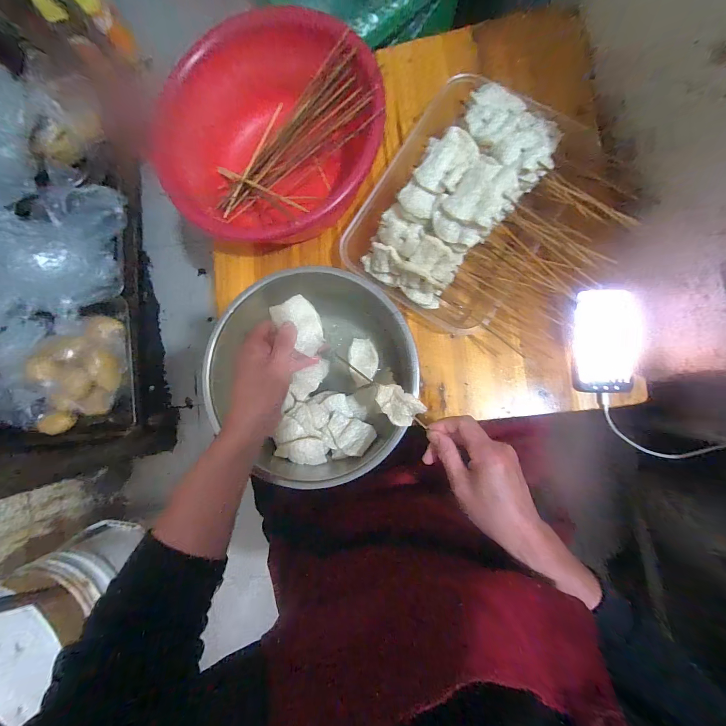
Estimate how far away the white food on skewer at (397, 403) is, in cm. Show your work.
Endpoints: (378, 406), (426, 406)
Actual size ≈ 5.6 cm
Size in pixels = 426 - 378 = 48 px
Focal length ≈ 310 px
Depth = focal length * actual size / size in pixels = 310 * 5.6 / 48 = 36.2 cm
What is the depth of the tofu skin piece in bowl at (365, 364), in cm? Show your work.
Endpoints: (355, 338), (369, 380)
Actual size ≈ 7.1 cm
Size in pixels = sqrt((369 - 355)^2 + (380 - 338)^2) = 44 px
Depth = focal length * actual size / size in pixels = 310 * 7.1 / 44 = 50.0 cm
